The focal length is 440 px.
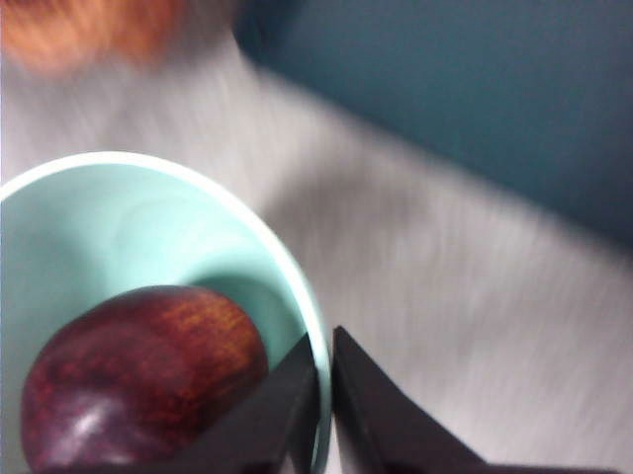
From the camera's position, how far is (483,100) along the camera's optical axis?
19.0 centimetres

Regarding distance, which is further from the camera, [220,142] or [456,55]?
[220,142]

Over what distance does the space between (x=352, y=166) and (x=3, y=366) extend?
0.498 feet

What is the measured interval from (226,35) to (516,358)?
208mm

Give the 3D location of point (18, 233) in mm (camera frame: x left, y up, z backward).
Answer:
(95, 1, -139)

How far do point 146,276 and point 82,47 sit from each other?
10.5 centimetres

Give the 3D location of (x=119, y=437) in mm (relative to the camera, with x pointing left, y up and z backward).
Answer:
(48, -47, -105)

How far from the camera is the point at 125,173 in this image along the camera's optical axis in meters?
0.129

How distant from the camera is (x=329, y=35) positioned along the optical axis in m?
0.215

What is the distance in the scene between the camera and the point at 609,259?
0.171 metres

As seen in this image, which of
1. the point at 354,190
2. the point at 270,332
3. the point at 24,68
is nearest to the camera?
the point at 270,332

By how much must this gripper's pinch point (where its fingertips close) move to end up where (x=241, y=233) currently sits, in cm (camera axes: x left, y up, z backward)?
(2.9, 3.0, -2.7)

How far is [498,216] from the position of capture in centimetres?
18.5

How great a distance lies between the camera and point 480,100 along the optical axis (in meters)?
0.190

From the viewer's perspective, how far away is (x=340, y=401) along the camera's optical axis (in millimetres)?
97

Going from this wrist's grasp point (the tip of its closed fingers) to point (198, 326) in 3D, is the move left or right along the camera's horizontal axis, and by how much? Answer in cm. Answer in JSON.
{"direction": "left", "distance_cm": 3.6}

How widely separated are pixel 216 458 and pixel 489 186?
0.153 m

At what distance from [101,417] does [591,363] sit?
0.543 feet

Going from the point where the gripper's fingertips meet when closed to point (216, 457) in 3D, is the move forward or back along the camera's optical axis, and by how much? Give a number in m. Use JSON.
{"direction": "back", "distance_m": 0.055}

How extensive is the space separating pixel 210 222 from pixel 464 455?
0.111 m

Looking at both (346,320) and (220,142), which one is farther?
(220,142)

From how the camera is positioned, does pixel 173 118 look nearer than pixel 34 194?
No

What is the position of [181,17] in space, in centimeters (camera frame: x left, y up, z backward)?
(7.8, 12.0, -24.6)

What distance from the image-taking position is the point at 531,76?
18.5 centimetres

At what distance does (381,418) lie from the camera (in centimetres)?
7.7

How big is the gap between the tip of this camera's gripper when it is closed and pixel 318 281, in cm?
8.1

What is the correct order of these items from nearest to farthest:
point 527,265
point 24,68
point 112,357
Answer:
point 112,357 < point 527,265 < point 24,68
